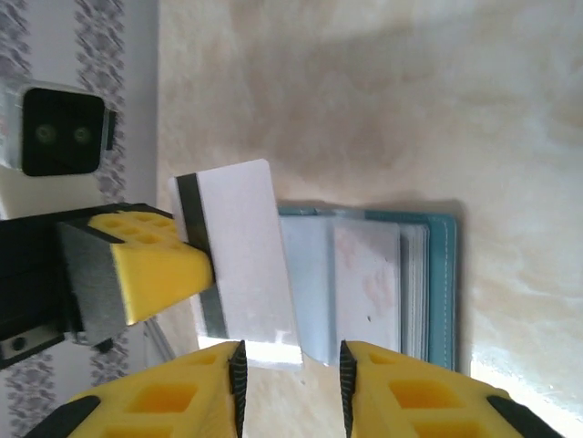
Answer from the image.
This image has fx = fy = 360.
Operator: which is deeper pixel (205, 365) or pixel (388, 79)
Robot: pixel (388, 79)
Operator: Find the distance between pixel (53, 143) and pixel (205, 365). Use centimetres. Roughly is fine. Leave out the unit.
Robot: 15
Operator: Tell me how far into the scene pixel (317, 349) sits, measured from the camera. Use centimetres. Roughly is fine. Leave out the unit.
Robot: 24
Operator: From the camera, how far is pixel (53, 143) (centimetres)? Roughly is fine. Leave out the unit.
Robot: 17
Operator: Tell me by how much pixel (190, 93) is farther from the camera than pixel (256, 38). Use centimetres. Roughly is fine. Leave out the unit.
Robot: 14
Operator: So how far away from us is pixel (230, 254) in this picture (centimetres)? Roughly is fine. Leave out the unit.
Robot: 15
